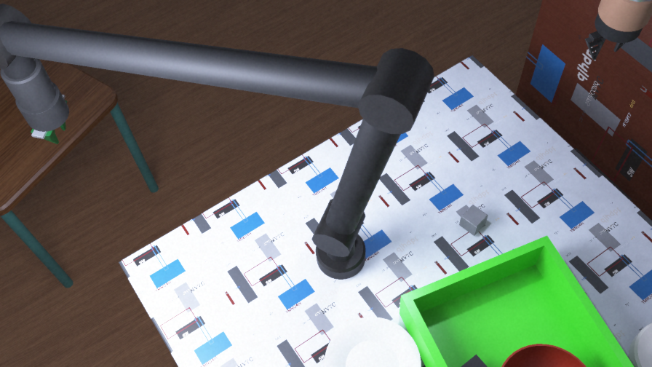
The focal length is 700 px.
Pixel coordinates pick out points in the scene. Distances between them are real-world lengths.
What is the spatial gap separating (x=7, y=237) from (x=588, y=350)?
1727 millimetres

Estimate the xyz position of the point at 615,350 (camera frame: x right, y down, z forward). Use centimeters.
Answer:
(42.5, 24.5, 102.9)

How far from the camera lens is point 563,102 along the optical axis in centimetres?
158.7

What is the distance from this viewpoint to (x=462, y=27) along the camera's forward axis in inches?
98.22

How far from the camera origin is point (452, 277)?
43.39 inches

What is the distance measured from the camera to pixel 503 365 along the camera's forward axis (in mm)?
1044

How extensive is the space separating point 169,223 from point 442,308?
119.0cm

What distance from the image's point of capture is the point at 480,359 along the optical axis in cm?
106.8

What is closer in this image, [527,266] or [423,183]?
[527,266]

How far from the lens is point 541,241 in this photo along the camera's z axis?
112.7 cm

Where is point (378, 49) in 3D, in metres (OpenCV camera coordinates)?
(0.182, -0.468, 2.459)

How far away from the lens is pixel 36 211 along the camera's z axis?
7.148 ft

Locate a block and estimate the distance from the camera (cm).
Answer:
(473, 220), 120.1 cm

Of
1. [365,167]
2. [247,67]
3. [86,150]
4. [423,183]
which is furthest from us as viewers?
[86,150]

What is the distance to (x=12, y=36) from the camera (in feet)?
3.269

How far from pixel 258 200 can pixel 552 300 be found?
535 mm

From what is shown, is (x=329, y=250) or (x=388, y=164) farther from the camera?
(x=388, y=164)

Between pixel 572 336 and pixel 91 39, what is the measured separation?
847 millimetres
